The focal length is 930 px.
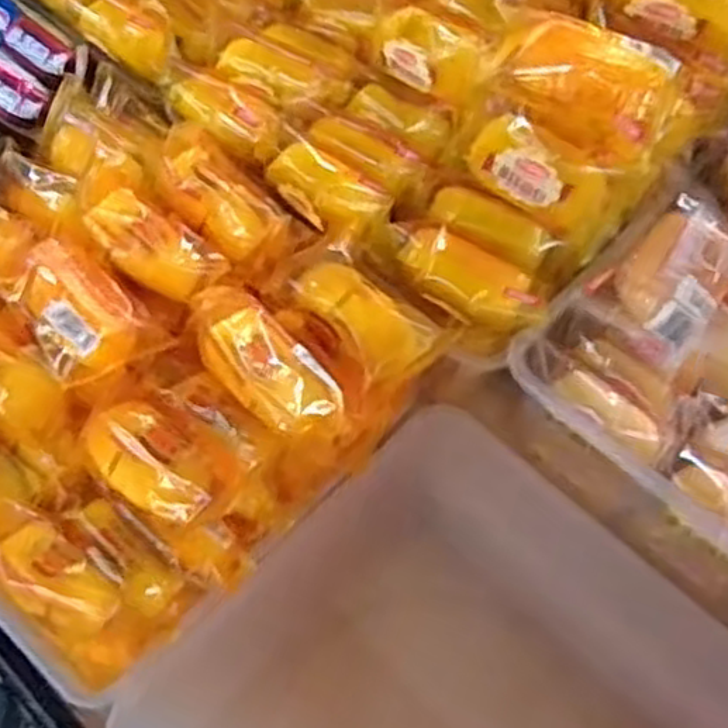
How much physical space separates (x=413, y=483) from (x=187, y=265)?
293 mm

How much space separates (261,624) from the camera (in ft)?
2.323

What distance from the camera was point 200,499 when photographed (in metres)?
0.494

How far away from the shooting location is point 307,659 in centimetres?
70.4

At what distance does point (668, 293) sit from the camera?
1.752 feet

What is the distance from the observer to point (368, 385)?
0.505 metres

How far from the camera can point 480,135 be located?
0.545m

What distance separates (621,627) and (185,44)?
519 mm

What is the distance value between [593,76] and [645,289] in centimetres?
12.3

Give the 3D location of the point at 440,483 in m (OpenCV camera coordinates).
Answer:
(0.057, 0.091, 0.726)

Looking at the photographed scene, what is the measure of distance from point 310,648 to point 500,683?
0.141m

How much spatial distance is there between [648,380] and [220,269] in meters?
0.259

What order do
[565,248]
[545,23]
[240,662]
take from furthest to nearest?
[240,662]
[565,248]
[545,23]

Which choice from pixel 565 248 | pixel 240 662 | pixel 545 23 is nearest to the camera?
pixel 545 23

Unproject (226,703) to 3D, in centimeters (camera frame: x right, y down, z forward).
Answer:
(-10.2, 24.8, 69.2)

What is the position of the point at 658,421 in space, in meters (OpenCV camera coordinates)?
(0.168, 0.032, 0.552)

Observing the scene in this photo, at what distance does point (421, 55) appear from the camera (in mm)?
553

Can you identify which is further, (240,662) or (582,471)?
(240,662)

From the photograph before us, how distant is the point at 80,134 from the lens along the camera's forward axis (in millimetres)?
592

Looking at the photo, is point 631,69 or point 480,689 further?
point 480,689

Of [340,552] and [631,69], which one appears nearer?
[631,69]

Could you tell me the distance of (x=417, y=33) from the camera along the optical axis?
1.850 feet

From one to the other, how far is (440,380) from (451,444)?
0.342 ft
